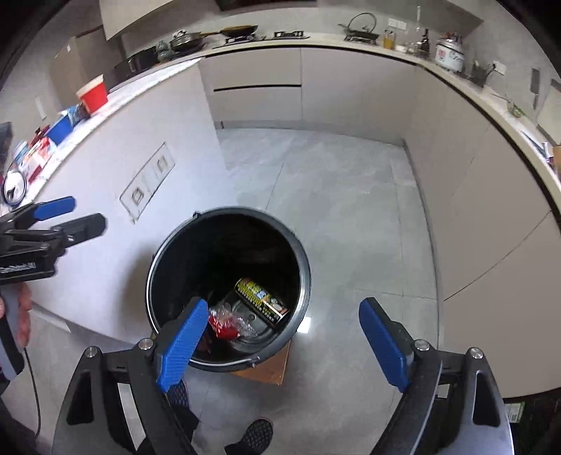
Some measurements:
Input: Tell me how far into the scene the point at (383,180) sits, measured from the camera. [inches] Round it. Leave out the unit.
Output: 50
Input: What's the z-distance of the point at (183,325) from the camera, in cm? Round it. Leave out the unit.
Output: 8
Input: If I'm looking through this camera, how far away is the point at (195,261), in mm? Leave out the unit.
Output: 380
